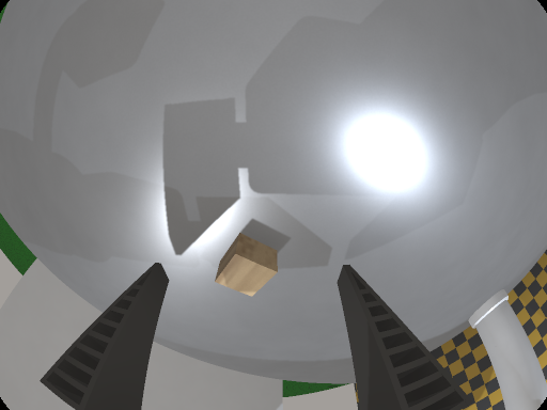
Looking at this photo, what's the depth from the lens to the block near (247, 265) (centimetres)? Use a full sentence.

The camera sees the block near (247, 265) at a depth of 9.0 cm.

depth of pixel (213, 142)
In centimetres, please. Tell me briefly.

Pixel (213, 142) lies at roughly 7.6 cm from the camera.

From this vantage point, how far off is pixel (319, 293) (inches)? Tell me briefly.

From the lens, pixel (319, 293) is about 4.9 in away.

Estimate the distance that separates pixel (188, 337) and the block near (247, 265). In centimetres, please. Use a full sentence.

A straight line from pixel (188, 337) to the block near (247, 265) would be 16.0 cm long.

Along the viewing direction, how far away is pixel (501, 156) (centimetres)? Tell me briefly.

The distance from the camera to pixel (501, 156) is 7.2 cm.

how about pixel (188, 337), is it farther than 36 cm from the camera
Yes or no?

No.

